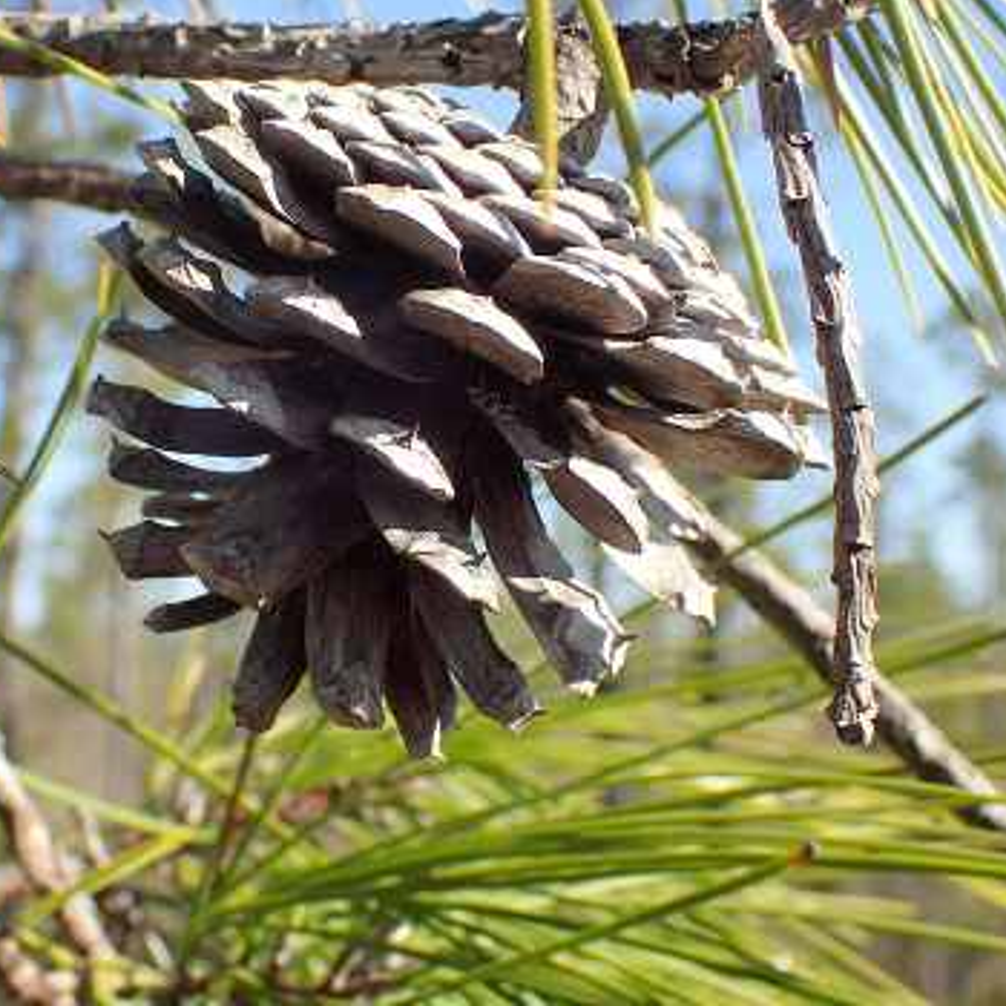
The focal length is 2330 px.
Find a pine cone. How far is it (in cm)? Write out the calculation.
Location: (418, 400)
Edge pixels: (107, 234), (711, 596)
Apparent span = sqrt((711 - 107)**2 + (596 - 234)**2) = 704 px
True span ~ 5.9 cm
Distance from the camera = focal length * true span / apparent span = 2330 * 5.9 / 704 = 19.5 cm
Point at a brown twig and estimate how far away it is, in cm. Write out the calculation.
Location: (834, 372)
Edge pixels: (765, 10), (869, 740)
Apparent span = sqrt((869 - 765)**2 + (740 - 10)**2) = 737 px
True span ~ 5.4 cm
Distance from the camera = focal length * true span / apparent span = 2330 * 5.4 / 737 = 17.1 cm
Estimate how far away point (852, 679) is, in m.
0.169
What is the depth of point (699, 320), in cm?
19.1
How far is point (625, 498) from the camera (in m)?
0.193
